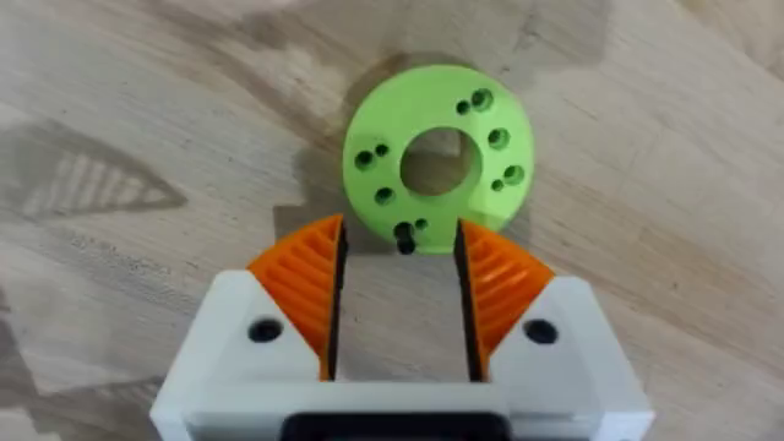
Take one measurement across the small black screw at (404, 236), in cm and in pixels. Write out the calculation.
Physical span ≈ 1.5 cm
Edge pixels: (402, 223), (407, 254)
Apparent span = √((407 − 402)² + (254 − 223)²) = 31 px
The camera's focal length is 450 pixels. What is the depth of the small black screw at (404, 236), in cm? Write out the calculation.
Depth = focal length × physical span / apparent span = 450 × 1.5 / 31 = 21.8 cm
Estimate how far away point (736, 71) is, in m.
0.221
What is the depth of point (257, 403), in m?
0.097
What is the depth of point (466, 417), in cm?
9.1
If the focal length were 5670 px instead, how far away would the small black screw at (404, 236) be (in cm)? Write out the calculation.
Depth = focal length × physical span / apparent span = 5670 × 1.5 / 31 = 274.4 cm
